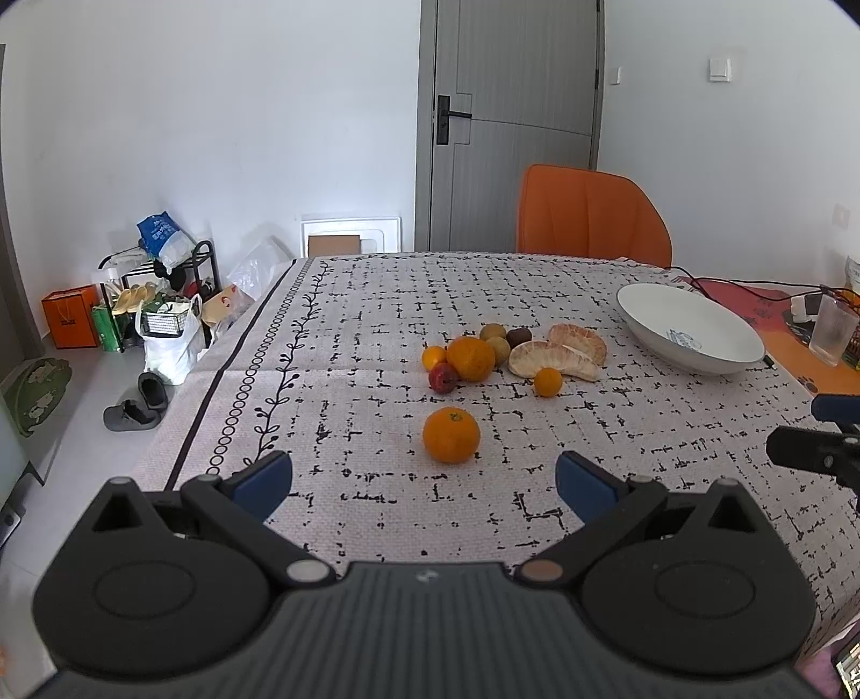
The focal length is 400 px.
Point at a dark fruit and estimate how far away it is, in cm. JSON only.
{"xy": [519, 336], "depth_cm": 38.7}
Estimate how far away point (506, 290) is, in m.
0.516
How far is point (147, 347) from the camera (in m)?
1.477
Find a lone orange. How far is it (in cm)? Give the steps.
Position in the image: (450, 435)
Edges: (422, 436), (480, 436)
Size in the image = 480 - 422 = 58 px
Actual size ≈ 3.8 cm
Depth = focal length × actual size / size in the image = 400 × 3.8 / 58 = 26.2 cm
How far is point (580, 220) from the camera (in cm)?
91.6
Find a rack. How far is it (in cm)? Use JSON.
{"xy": [216, 266], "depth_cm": 177.1}
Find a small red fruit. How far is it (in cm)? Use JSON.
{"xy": [442, 377], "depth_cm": 32.3}
